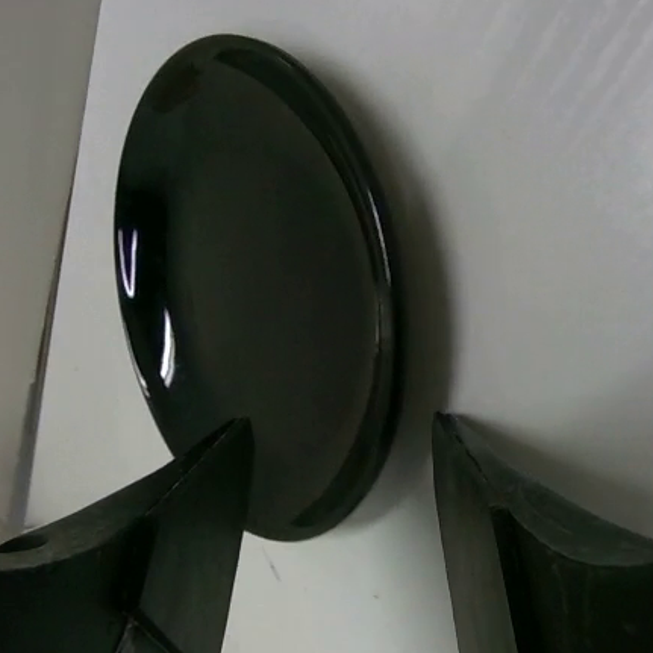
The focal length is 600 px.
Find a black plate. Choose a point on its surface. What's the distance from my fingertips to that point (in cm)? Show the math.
Where the fingertips would meet: at (342, 428), depth ≈ 14.9 cm
Black plate: at (255, 271), depth ≈ 18.6 cm
Forward = object depth - fingertip depth = 18.6 - 14.9 = 3.7 cm
Right of the fingertips ≈ -2.8 cm
Down from the fingertips ≈ -4.4 cm
Straight-line distance = √(forward² + right² + down²) = √(3.7² + (-2.8)² + (-4.4)²) = 6.4 cm
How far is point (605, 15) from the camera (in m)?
0.10
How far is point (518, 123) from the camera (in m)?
0.12
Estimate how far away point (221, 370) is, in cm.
21.3
